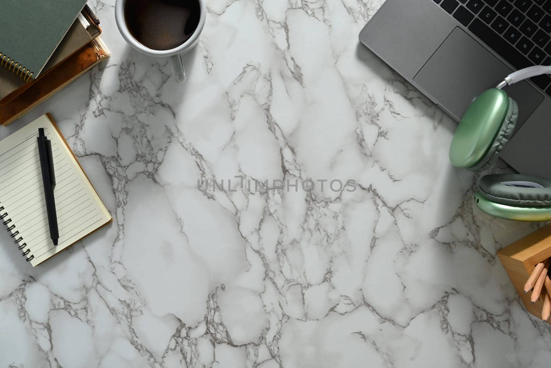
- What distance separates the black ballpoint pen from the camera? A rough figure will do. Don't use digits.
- Twenty-five inches.
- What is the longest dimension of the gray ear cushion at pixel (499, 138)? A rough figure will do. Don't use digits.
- Three inches.
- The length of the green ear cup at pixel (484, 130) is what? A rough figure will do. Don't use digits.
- Four inches.
